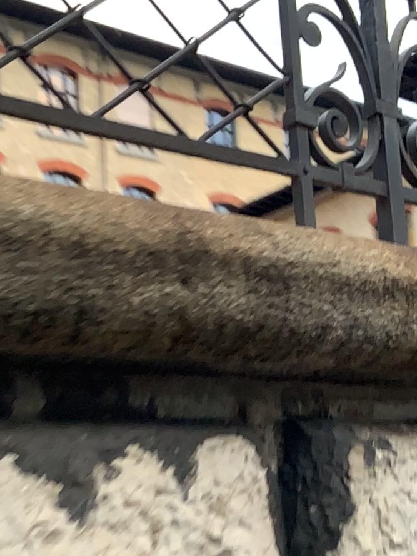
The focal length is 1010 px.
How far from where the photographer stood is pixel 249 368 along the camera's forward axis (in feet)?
4.36

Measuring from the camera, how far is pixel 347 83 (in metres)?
1.76

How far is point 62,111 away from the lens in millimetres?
1369

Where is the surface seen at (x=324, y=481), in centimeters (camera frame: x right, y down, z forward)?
(16, 29, 140)

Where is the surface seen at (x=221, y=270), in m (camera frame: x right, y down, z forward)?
(0.02, -0.01, 1.20)

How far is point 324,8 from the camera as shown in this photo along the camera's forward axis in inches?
68.9

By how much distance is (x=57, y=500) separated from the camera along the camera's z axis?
1.12 meters

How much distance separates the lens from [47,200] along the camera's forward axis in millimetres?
1087

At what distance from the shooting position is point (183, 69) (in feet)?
5.00

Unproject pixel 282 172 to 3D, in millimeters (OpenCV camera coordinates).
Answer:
(117, -166, 1592)

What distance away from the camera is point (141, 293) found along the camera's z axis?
3.71ft

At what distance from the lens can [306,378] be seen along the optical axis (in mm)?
1425
